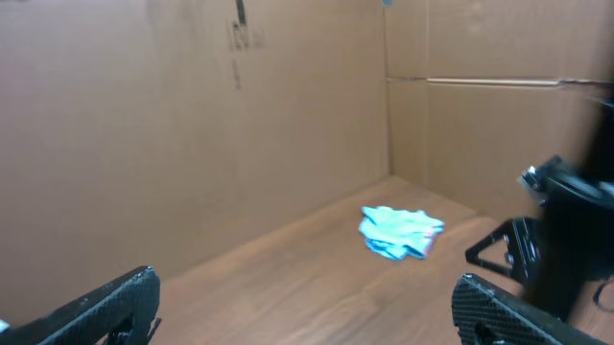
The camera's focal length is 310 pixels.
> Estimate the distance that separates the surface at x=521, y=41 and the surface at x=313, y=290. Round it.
About 83 cm apart.
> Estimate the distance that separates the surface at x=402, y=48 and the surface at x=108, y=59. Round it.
About 87 cm apart.
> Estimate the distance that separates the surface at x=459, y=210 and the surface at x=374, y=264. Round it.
About 41 cm apart.
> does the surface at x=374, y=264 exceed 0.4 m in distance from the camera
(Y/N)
Y.
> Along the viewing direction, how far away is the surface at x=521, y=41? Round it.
77 cm.
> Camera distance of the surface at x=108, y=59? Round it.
Estimated at 66 cm.
